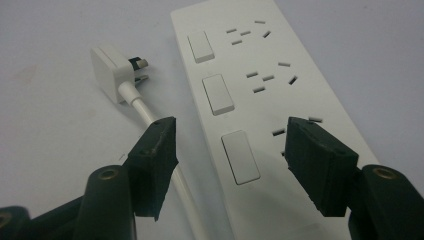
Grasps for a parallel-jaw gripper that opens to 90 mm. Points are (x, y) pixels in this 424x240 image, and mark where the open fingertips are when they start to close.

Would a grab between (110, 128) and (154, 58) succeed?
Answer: Yes

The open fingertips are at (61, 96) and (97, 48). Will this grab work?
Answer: No

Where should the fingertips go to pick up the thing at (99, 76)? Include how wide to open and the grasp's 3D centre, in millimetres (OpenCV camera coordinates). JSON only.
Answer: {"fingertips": [[129, 131], [130, 55]], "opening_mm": 72, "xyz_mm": [-64, -23, 170]}

